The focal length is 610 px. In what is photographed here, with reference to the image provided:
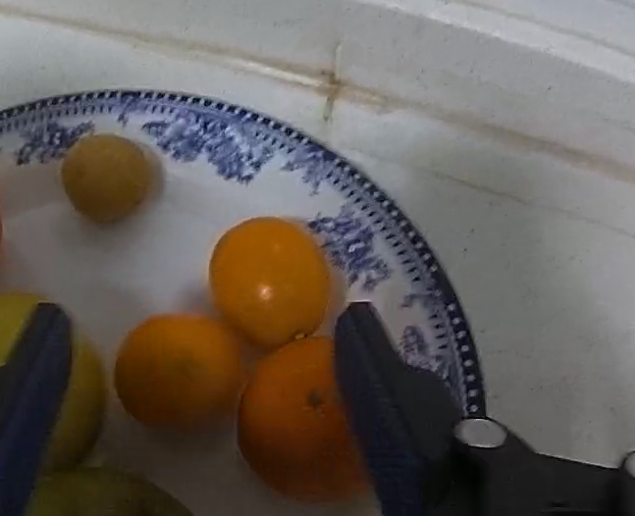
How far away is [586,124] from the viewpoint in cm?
20.5

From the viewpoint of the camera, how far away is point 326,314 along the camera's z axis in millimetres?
171

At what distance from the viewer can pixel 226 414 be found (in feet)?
0.494

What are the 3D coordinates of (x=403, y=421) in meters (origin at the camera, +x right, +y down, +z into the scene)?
(0.014, 0.025, 0.091)

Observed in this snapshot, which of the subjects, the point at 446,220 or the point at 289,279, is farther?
the point at 446,220

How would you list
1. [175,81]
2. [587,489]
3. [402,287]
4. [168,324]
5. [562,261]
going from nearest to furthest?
1. [587,489]
2. [168,324]
3. [402,287]
4. [562,261]
5. [175,81]

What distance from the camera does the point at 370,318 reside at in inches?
4.51

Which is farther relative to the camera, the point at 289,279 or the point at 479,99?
the point at 479,99

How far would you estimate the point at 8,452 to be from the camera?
2.93 inches

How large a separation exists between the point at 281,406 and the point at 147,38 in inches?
6.60

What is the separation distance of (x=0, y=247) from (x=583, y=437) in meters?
0.191

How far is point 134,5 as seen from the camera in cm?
21.7

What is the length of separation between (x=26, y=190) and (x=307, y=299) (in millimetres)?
102

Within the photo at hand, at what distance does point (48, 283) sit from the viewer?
6.75 inches

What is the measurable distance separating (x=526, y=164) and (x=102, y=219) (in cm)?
15.1

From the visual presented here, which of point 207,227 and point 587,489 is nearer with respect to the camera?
point 587,489

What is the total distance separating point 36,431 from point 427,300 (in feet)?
0.373

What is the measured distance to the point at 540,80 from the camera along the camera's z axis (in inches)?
7.73

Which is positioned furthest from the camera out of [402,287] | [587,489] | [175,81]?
[175,81]

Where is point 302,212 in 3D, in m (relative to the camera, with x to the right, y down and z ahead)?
(-0.004, -0.014, 0.186)

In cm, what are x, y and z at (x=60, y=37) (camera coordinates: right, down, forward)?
(-10.9, -9.3, 23.0)

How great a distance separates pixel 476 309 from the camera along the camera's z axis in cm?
18.6

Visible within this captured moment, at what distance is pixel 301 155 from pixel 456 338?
0.076 meters
